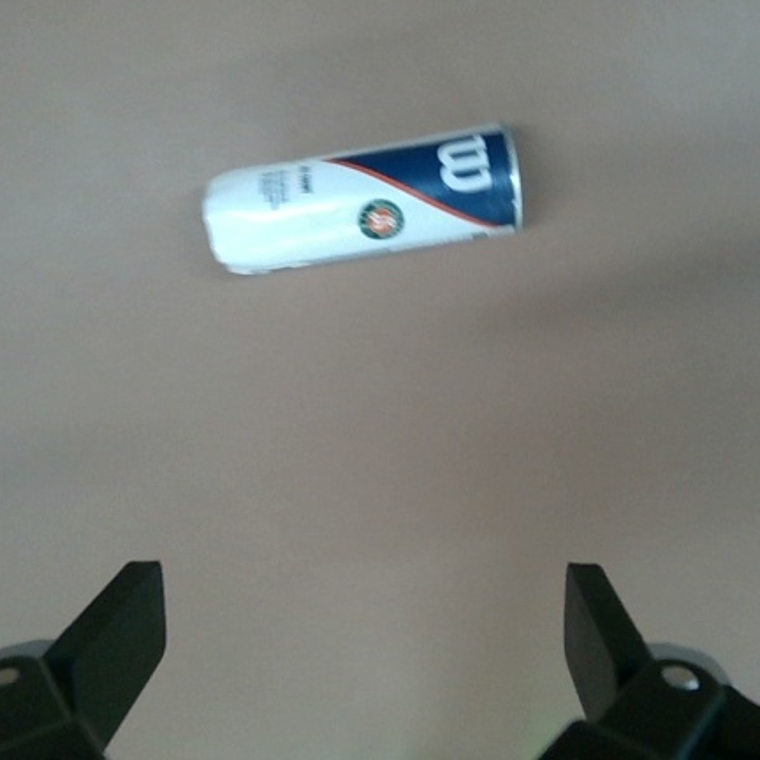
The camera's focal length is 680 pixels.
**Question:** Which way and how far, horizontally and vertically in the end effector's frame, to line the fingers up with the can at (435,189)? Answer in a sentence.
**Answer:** The alignment correction needed for the can at (435,189) in the gripper's own frame is 2.7 cm right and 13.8 cm up.

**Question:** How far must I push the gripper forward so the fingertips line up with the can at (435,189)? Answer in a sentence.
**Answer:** Ignoring sideways offset, the can at (435,189) is ahead of the fingertips along the tool axis by 29.0 cm.

